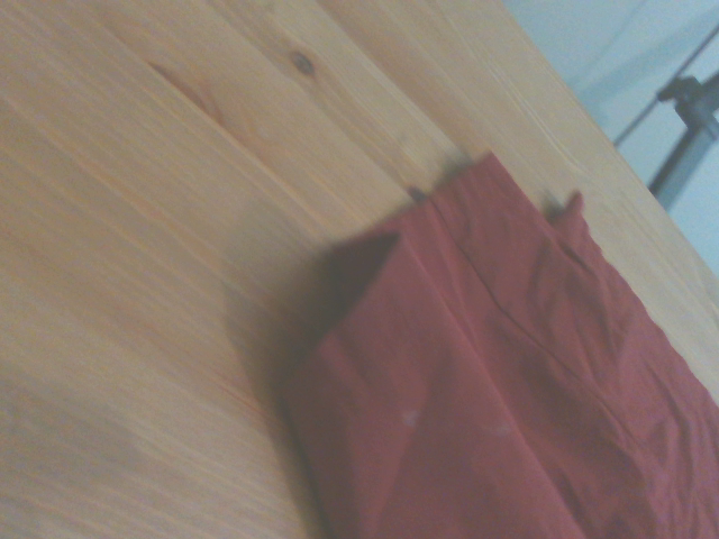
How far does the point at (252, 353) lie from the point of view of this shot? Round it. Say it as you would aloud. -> Twenty-two centimetres.
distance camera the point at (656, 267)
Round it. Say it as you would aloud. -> Fifty-two centimetres.
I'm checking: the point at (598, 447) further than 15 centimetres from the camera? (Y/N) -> Y.
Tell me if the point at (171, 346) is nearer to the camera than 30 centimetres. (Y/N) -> Y.
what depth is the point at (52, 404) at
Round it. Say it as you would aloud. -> Eighteen centimetres.
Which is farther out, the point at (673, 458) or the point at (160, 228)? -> The point at (673, 458).
